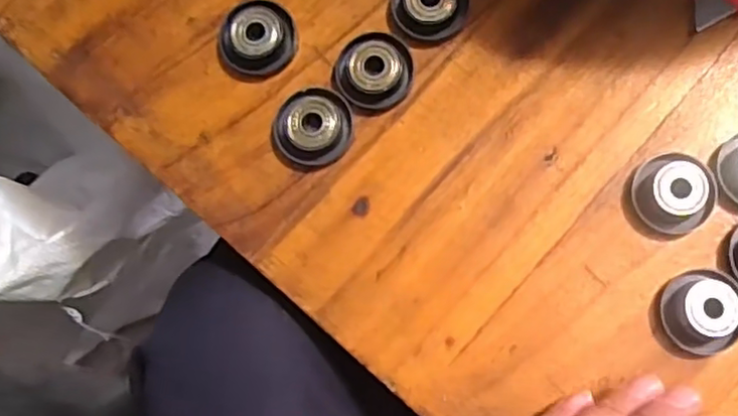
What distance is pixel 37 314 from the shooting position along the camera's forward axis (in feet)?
2.09

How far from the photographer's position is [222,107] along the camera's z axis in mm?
296

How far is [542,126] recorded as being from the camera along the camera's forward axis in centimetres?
27.3

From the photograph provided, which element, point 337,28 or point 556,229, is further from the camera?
point 337,28

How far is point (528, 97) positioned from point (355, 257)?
0.10m

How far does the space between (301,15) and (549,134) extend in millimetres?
119

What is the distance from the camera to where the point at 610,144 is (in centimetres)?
26.7

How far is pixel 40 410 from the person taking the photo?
378 mm

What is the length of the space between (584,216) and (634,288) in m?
0.04

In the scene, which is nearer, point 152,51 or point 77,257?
point 152,51

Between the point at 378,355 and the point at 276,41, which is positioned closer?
the point at 378,355

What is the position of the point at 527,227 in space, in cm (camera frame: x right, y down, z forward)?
(6.6, 0.8, 26.7)

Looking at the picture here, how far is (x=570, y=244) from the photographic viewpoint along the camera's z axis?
0.26 meters

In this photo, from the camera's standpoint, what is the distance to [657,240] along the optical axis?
25.6 cm

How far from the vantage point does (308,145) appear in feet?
0.91

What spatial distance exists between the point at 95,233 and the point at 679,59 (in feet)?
1.19

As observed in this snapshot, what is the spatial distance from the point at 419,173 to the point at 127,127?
0.418 ft

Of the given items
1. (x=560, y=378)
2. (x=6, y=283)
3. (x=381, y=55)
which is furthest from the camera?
(x=6, y=283)

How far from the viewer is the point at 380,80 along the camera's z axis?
11.06 inches

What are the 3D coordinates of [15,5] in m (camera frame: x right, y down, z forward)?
(-0.153, -0.088, 0.319)

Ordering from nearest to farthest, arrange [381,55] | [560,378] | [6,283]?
[560,378] → [381,55] → [6,283]

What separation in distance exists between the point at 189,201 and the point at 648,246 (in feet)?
0.63

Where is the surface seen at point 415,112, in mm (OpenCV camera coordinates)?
(21, -40, 282)
